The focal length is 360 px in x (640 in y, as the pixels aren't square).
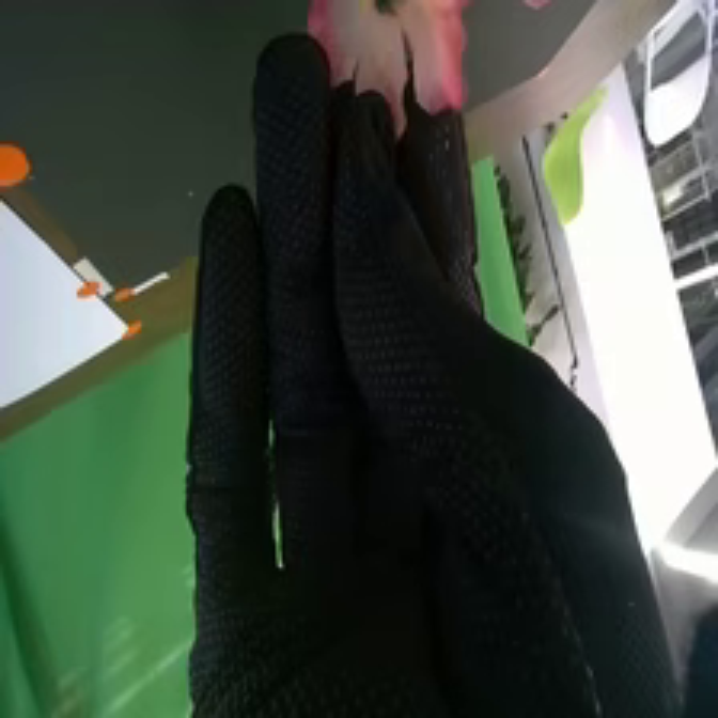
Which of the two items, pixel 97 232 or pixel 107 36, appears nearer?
pixel 107 36

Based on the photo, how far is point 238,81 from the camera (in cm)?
17.8

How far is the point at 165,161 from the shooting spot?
18.8cm

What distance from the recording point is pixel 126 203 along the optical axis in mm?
194

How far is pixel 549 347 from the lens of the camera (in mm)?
2841

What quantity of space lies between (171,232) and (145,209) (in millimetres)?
29

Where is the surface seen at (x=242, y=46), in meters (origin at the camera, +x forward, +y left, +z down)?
(0.164, 0.055, -0.079)

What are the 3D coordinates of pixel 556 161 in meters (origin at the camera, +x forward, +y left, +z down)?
(2.594, -1.394, -0.789)

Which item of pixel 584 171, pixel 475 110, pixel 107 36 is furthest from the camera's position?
pixel 584 171

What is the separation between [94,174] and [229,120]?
0.064 metres

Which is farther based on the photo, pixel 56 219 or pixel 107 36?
pixel 56 219

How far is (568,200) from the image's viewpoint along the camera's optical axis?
8.521ft

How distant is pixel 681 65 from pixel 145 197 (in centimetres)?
279.0

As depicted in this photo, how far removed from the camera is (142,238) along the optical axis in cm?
22.4

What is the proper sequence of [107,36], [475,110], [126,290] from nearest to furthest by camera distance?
[107,36] < [126,290] < [475,110]

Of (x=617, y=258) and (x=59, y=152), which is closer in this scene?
(x=59, y=152)

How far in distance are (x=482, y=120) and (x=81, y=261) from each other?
369 millimetres

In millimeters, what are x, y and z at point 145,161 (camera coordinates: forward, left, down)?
(180, 108, -55)

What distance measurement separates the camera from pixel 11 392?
10.73 inches

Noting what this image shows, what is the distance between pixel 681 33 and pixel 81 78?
280.1 centimetres

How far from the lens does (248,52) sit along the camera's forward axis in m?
0.168

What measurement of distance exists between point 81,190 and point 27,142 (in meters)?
0.031

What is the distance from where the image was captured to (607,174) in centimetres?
263.4
